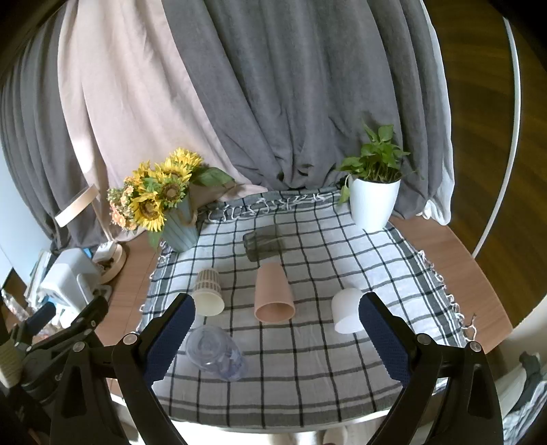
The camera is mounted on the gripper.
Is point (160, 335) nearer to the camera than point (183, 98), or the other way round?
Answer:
Point (160, 335), by the look of it.
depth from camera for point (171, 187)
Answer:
Depth: 42.2 centimetres.
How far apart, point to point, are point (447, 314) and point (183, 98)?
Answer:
I'd say 84.4 centimetres.
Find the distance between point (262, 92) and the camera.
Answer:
Point (262, 92) sits about 44.3 centimetres away.
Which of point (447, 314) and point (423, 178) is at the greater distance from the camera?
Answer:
The farther one is point (423, 178).
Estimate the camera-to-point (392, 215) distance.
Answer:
57.7 centimetres, roughly.
